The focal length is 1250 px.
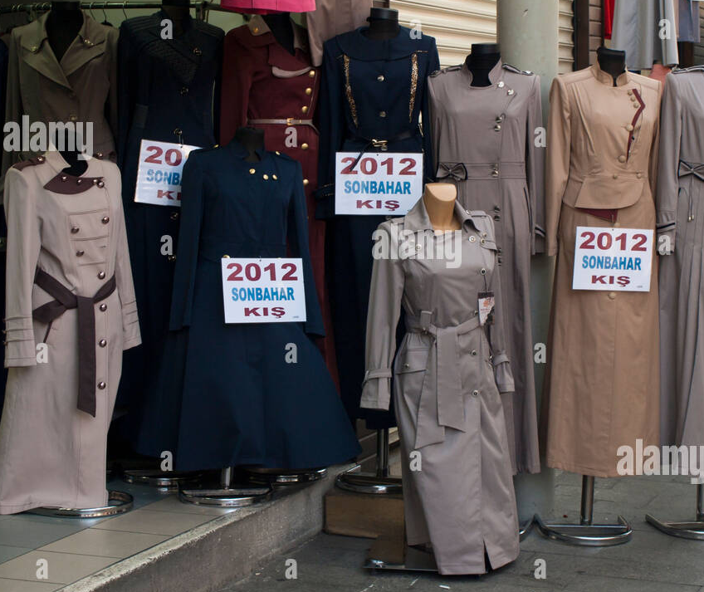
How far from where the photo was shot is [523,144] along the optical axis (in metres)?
5.20

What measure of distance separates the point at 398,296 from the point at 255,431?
0.82 meters

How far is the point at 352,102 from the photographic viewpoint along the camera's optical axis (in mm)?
5371

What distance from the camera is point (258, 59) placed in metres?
5.47

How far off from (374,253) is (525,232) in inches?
29.4

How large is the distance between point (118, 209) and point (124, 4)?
137 centimetres

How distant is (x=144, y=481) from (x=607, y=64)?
261cm

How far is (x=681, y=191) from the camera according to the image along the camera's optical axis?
5.17 meters

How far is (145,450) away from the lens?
17.0ft

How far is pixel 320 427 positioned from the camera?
5155 mm

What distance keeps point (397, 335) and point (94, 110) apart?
168 cm

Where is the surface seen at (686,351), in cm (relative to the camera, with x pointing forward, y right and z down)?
(516, 139, 23)

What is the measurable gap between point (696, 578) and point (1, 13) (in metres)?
4.22

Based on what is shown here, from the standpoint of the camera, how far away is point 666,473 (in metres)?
5.17

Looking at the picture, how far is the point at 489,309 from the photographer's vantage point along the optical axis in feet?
16.0

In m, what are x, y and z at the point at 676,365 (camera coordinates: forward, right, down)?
(5.23, 1.37, 0.29)

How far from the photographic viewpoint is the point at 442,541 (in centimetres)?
476

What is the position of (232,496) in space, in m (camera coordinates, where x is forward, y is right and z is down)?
(5.07, -0.48, 0.81)

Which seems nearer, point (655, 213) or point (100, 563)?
point (100, 563)

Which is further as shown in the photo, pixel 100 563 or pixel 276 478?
pixel 276 478

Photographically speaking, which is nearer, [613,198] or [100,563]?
[100,563]
